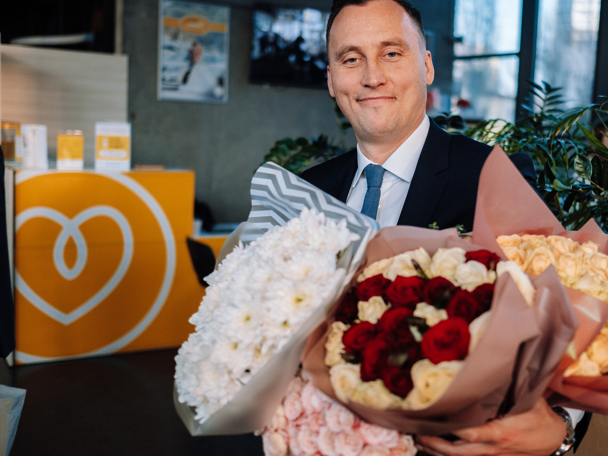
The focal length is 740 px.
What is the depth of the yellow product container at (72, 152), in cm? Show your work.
Opposite edges: (70, 130), (70, 169)
Physical span ≈ 24.6 cm
Span in the image = 169 − 130 = 39 px
Depth = focal length × physical span / span in the image = 740 × 24.6 / 39 = 466.8 cm
